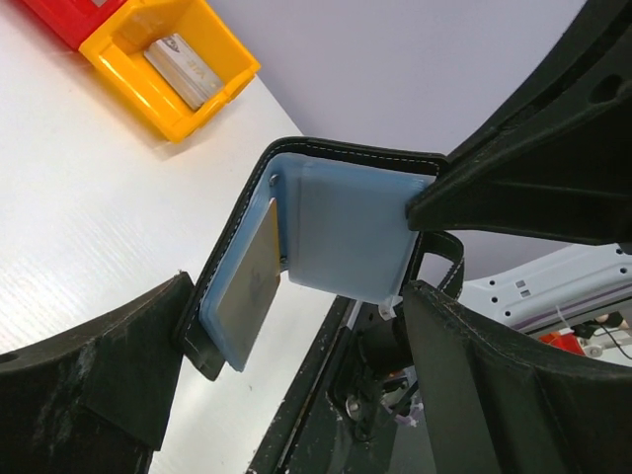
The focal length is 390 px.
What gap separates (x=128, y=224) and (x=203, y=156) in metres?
0.151

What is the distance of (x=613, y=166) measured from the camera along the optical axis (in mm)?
136

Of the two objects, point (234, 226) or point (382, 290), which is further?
point (382, 290)

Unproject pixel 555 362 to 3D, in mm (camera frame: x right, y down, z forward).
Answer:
(42, 21, 68)

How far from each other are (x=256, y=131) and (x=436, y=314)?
0.514 meters

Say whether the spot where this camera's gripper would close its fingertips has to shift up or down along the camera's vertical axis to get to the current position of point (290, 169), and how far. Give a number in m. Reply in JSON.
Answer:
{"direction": "up", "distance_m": 0.048}

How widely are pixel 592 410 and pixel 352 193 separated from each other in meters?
0.119

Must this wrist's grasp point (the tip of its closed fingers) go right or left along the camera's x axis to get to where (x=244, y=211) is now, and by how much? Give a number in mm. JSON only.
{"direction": "left", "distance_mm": 22}

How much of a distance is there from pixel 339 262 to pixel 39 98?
0.324 m

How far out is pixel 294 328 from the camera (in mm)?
436

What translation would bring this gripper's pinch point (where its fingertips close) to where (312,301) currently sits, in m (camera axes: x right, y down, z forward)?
(-0.001, 0.056, 0.333)

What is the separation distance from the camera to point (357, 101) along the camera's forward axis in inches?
26.19

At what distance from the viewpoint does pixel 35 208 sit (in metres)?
0.288

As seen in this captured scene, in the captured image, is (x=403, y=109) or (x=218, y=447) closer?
(x=218, y=447)

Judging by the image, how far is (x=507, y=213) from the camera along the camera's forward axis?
0.157 metres

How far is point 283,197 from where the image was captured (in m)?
0.166

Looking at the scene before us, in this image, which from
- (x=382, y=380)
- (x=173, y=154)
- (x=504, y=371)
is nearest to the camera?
(x=504, y=371)

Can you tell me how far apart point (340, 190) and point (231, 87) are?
32.8cm

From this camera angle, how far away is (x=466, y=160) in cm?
14.9

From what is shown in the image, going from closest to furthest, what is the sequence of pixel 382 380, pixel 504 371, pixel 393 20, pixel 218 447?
pixel 504 371, pixel 218 447, pixel 382 380, pixel 393 20

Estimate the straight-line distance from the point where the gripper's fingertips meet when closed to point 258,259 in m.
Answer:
0.023

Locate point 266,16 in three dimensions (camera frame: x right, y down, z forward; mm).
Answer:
(-89, -381, 647)

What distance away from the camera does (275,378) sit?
0.382 meters

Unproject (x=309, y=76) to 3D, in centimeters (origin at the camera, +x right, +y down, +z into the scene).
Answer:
(-1.6, -28.7, 67.0)

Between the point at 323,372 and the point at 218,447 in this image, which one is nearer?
the point at 218,447

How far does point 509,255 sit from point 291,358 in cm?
49.3

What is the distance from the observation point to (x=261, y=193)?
155 millimetres
